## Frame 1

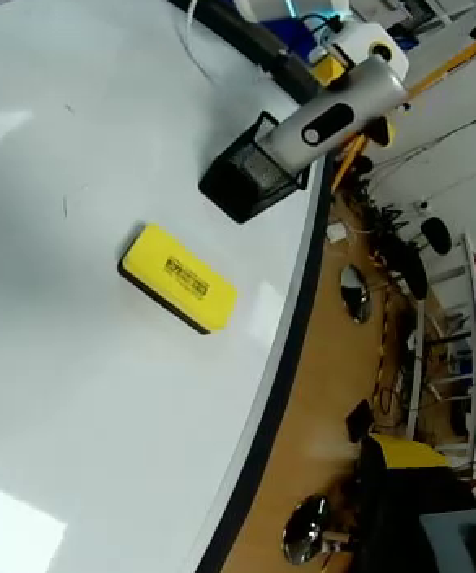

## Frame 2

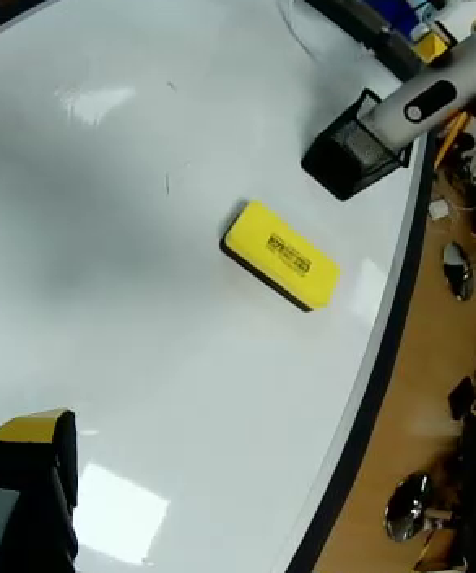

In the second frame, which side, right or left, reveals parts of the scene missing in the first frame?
Left
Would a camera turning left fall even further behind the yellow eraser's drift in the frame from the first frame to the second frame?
Yes
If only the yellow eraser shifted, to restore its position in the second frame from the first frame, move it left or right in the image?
Right
